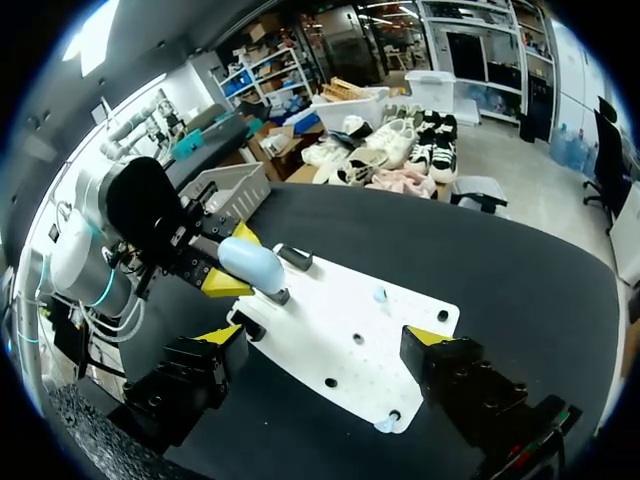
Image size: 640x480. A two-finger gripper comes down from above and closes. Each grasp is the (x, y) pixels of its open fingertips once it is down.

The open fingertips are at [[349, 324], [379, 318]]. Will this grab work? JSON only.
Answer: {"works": false, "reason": "misses"}

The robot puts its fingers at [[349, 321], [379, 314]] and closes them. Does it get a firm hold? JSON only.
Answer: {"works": false, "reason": "finger_hits_object"}

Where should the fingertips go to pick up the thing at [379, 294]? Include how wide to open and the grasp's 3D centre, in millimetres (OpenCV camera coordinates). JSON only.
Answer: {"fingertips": [[366, 304], [395, 297]], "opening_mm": 35, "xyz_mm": [66, 58, 237]}

